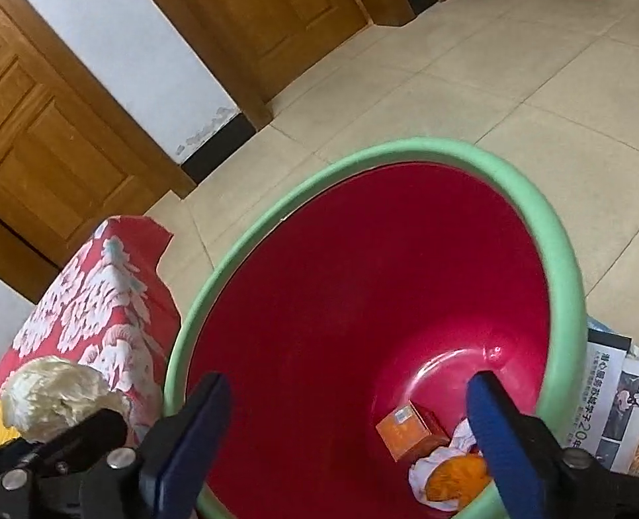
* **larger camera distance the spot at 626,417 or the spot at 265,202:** spot at 265,202
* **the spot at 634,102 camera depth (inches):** 31
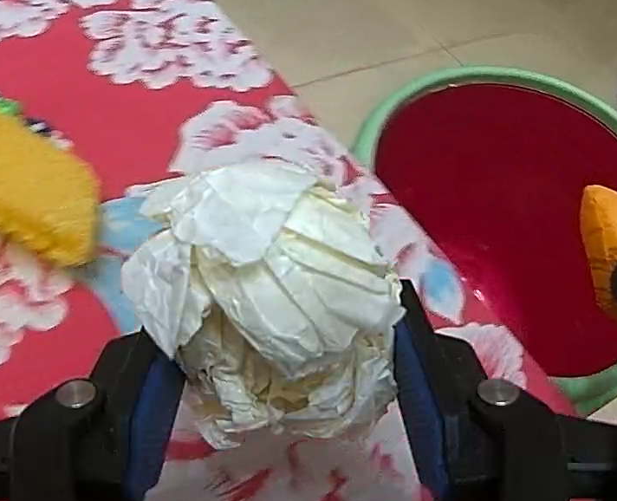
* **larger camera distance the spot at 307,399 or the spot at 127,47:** spot at 127,47
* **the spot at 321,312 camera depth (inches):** 4
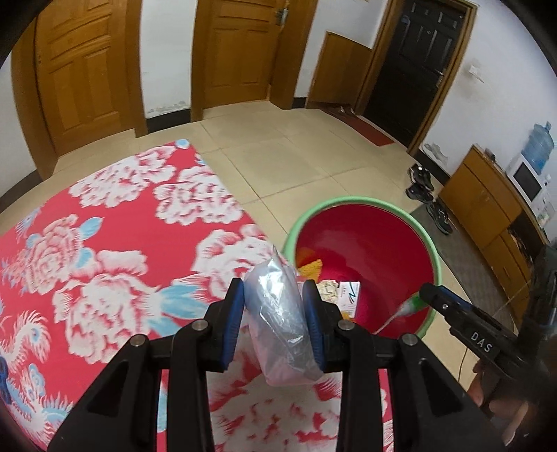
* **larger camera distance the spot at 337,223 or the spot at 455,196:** spot at 455,196
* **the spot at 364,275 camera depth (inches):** 17
